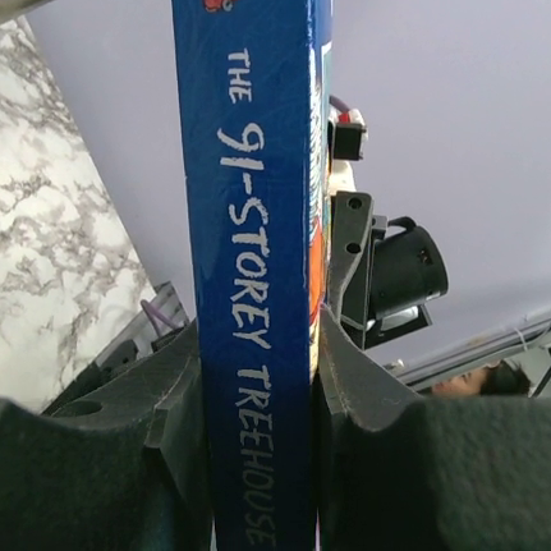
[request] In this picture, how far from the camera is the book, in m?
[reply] approx. 0.076 m
